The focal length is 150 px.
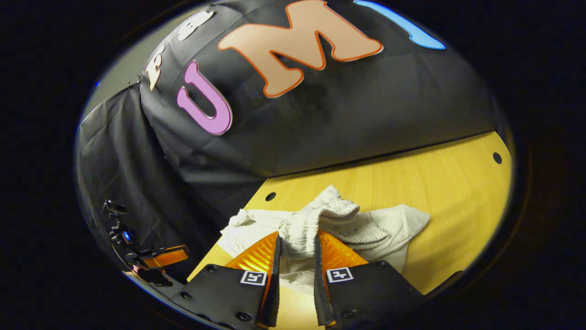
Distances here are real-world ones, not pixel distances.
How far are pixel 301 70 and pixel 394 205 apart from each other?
0.408 metres

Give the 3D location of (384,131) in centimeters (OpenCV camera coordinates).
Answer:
(23.3, -10.9, 31.7)

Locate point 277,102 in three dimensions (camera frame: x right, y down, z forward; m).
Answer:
(-0.043, -0.202, 0.361)

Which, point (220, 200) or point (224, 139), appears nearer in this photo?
point (224, 139)

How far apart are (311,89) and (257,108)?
6.56 inches

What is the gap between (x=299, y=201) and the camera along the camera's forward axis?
0.451 meters

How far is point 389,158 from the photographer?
1.219 ft

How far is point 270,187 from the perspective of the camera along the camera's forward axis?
2.010ft

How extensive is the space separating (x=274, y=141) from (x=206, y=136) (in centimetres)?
30.2

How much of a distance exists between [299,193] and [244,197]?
0.363 metres

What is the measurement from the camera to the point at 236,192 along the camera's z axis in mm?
711

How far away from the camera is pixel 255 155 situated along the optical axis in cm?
52.4

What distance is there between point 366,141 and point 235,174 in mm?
549

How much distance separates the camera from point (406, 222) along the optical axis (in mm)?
177

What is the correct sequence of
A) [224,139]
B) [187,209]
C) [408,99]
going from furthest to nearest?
[187,209] > [224,139] > [408,99]

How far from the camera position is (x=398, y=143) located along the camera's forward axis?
31.8 cm

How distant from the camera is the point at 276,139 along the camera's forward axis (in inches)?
17.75

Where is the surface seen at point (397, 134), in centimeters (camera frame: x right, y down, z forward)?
(26.9, -9.9, 30.4)

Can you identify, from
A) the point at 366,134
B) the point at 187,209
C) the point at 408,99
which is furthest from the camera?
the point at 187,209

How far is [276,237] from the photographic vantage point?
0.120m

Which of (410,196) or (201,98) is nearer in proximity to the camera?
(410,196)

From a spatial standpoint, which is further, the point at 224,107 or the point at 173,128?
the point at 173,128

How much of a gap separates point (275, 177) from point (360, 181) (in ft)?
1.253
